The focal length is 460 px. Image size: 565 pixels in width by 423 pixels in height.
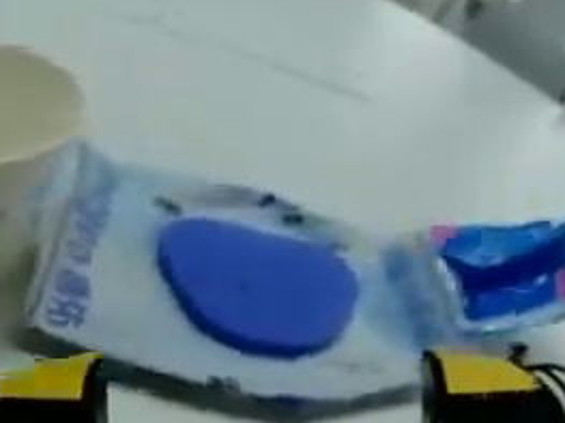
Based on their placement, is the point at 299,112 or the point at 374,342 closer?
the point at 374,342

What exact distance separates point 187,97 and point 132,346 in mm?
208

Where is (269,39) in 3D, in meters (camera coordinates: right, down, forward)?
(-0.012, -0.185, 0.469)

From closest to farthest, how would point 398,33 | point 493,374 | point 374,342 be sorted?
point 493,374
point 374,342
point 398,33

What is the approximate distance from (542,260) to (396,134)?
208 millimetres

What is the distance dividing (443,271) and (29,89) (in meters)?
0.248

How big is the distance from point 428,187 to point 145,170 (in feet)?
0.853

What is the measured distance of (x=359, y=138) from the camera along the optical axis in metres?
0.405

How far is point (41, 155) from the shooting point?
12.3 centimetres

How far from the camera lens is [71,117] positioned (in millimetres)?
141

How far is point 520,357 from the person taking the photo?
0.893 ft

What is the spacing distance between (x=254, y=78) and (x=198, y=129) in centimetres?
11.3

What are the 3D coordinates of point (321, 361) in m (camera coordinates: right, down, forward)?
(0.019, 0.072, 0.209)

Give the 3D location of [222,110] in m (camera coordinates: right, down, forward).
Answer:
(-0.045, -0.075, 0.334)

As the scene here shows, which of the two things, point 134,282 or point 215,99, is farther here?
point 215,99

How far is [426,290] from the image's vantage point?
0.856ft

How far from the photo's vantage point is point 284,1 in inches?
23.45

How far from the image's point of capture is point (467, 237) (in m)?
0.297

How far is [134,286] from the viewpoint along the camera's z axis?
0.192m

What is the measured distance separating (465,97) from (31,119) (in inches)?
26.93

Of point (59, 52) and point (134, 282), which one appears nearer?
point (134, 282)

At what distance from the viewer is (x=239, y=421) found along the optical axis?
18.1 cm

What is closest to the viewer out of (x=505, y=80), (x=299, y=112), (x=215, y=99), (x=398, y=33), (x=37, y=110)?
(x=37, y=110)
